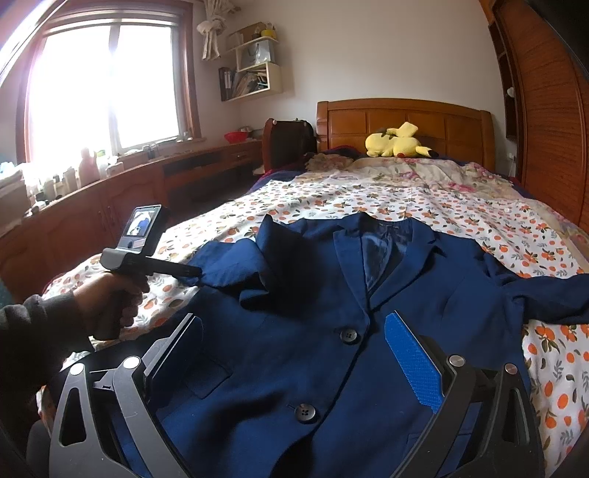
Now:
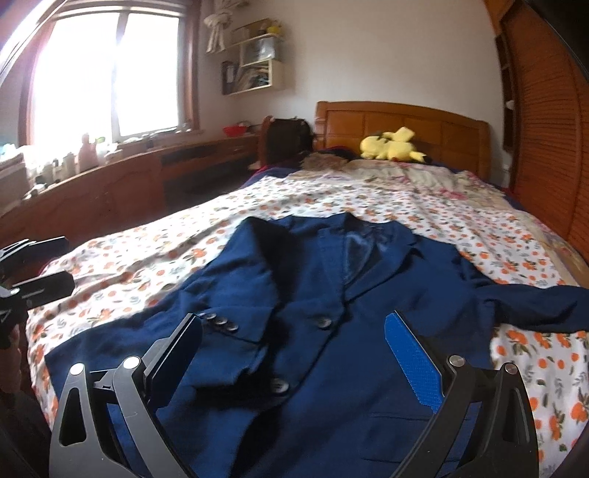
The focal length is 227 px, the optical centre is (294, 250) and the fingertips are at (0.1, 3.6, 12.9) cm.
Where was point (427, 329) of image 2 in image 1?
[459, 333]
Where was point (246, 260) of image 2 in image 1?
[259, 271]
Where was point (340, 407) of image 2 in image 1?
[377, 431]
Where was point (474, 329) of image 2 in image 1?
[505, 328]
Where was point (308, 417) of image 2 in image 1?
[342, 446]
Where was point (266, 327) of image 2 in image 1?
[287, 346]
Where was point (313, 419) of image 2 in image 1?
[348, 447]
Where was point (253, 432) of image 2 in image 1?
[283, 467]
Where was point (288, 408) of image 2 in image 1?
[319, 437]
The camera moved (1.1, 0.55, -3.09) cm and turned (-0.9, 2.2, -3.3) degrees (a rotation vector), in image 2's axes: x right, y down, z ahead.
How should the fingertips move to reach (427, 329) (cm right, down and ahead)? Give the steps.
Same point in image 1: (459, 333)
Lens distortion: too large to triangulate
Depth ≈ 23.1 cm
Right of the camera ≈ 16.4 cm
Down from the camera ≈ 9.7 cm
From the fingertips = (right, down, depth) − fingertips = (16.4, 9.7, 23.1) − (0.1, 3.6, 12.9) = (16.3, 6.1, 10.2) cm
Between the fingers? no
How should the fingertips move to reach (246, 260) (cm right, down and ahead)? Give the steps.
Same point in image 1: (259, 271)
Lens distortion: small
Without the rotation = (259, 271) rotated by (0.9, -2.2, 3.3) degrees = (249, 265)
Disparity in y = 265 − 260 = 5 px, too small to triangulate
Depth ≈ 36.0 cm
Right of the camera = (x − centre x) × depth / focal length = (246 − 294) × 36.0 / 227 = -7.6 cm
Down from the camera = (y − centre y) × depth / focal length = (260 − 250) × 36.0 / 227 = 1.6 cm
From the fingertips = (right, down, depth) − fingertips = (-7.6, 1.6, 36.0) − (0.1, 3.6, 12.9) = (-7.7, -2.0, 23.1) cm
Between the fingers? no
